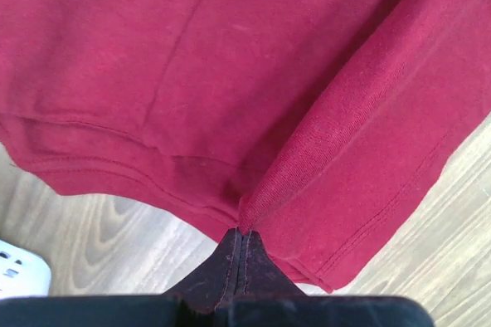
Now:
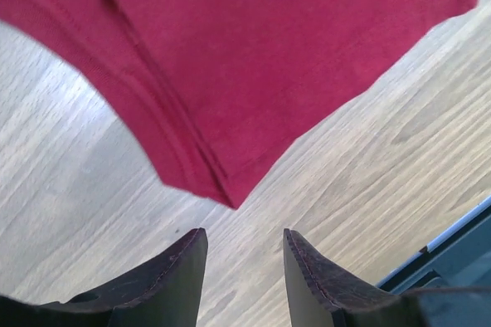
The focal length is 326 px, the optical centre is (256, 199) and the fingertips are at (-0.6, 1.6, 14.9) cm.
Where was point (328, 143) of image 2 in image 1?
[455, 255]
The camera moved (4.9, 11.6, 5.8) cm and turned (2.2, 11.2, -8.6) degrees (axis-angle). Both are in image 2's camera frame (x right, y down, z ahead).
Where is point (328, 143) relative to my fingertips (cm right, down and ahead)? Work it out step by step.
In image 1: (455, 255)
Lens distortion: small
Corrected for the turn = (455, 255) rotated by (-2.2, -11.2, 8.6) degrees = (367, 285)
Parallax in y = 285 - 143 = 142 px
Pixels from centre = 285 - 199 = 86 px
Depth = (focal length * move down - pixels from centre * move ahead) / parallax = (326 * 11.6 - 86 * 5.8) / 142 = (3781.6 - 498.8) / 142 = 3282.8 / 142 = 23.1 cm
Right of the camera = (x - centre x) * depth / focal length = (328 - 256) * 23.1 / 326 = 5.1 cm
Down from the camera = (y - centre y) * depth / focal length = (143 - 199) * 23.1 / 326 = -4.0 cm
From the fingertips = (right, down, depth) - fingertips = (5.1, -4.0, 23.1) - (-0.6, 1.6, 14.9) = (5.7, -5.6, 8.2) cm
Is that point where the fingertips would close? no
